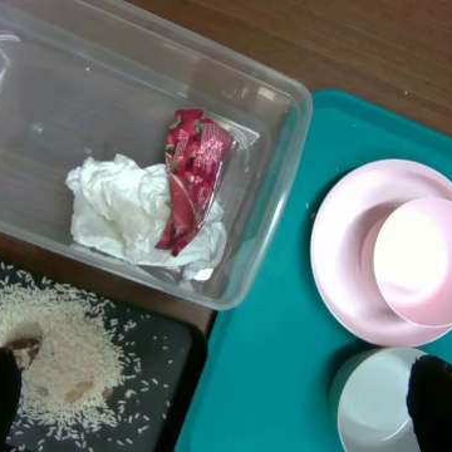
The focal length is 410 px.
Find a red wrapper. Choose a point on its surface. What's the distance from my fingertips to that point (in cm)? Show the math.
Where the fingertips would meet: at (211, 371), depth: about 9.5 cm
Red wrapper: at (199, 139), depth: about 36.0 cm
Forward = object depth - fingertip depth = 36.0 - 9.5 = 26.5 cm
Right of the fingertips: about -1.4 cm
Down from the fingertips: about -11.0 cm
Total distance = sqrt(forward^2 + right^2 + down^2) = sqrt(26.5^2 + (-1.4)^2 + (-11.0)^2) = 28.7 cm
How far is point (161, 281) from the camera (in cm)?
33.4
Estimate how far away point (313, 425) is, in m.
0.40
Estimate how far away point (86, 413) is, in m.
0.37
